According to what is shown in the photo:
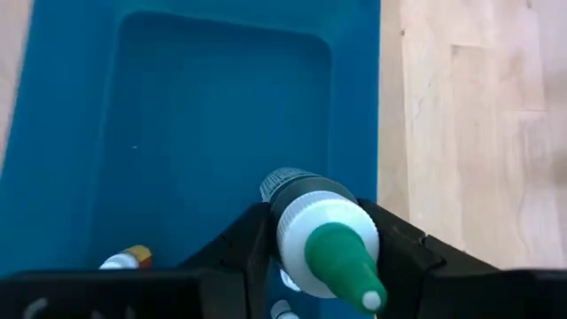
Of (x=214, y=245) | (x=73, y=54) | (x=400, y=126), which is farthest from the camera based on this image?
(x=400, y=126)

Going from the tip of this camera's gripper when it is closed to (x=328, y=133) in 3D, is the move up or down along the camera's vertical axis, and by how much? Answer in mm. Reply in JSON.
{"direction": "up", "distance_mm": 40}

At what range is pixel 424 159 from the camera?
0.768 ft

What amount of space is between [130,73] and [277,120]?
0.11 m

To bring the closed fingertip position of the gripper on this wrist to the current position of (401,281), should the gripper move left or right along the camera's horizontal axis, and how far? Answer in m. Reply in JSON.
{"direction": "right", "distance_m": 0.018}

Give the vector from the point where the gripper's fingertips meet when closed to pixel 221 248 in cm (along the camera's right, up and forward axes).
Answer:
(-2.5, -0.2, -4.3)

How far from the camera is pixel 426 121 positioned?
0.24m

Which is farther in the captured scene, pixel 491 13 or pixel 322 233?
pixel 491 13

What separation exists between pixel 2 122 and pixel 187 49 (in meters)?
0.13

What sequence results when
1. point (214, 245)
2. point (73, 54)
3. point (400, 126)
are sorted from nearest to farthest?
point (214, 245) → point (73, 54) → point (400, 126)

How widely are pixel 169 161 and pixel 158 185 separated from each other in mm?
19

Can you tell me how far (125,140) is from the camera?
202 mm

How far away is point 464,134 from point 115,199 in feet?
0.92

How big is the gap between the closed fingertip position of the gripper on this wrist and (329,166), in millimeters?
116

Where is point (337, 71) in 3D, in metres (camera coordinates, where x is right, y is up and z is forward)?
(0.043, 0.072, 0.231)

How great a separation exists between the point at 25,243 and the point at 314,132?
0.19 metres

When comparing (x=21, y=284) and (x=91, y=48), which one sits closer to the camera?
(x=21, y=284)

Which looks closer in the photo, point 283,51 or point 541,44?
point 283,51

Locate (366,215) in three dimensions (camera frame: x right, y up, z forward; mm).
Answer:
(22, -15, 77)

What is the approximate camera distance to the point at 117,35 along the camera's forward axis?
0.21 metres

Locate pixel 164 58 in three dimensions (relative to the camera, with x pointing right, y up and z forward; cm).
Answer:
(-9.0, 7.7, 21.4)

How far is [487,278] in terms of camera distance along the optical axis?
0.04m

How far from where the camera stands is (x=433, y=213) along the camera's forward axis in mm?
228

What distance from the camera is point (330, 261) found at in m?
0.06

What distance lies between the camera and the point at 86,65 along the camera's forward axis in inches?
6.98

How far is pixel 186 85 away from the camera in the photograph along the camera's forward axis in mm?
214

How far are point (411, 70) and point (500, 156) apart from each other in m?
0.11
